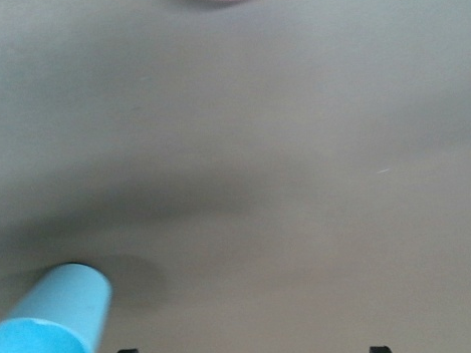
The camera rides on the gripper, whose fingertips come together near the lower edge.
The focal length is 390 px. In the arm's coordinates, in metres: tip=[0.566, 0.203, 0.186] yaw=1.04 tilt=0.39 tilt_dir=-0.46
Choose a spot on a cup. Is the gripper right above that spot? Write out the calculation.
Cup: at (44, 344)
Going straight down, the gripper lands at: (260, 173)
Error right in the image ~ -0.173 m
Error up in the image ~ -0.106 m
Image right, in the arm's axes = (cos(yaw), sin(yaw)) = (cos(1.04), sin(1.04)) = (0.506, 0.862)
Image up, in the arm's axes = (-sin(yaw), cos(yaw)) = (-0.862, 0.506)
Move = error right * image right + error up * image up = -0.173 * (0.506, 0.862) + (-0.106) * (-0.862, 0.506) = (0.004, -0.203) m
Target = tip + move = (0.566, 0.203) + (0.004, -0.203) = (0.570, 0.000) m
Length of the move = sqrt(0.004**2 + (-0.203)**2) = 0.203 m
Lined up (within 0.02 m)? 0.203 >= 0.02, so no
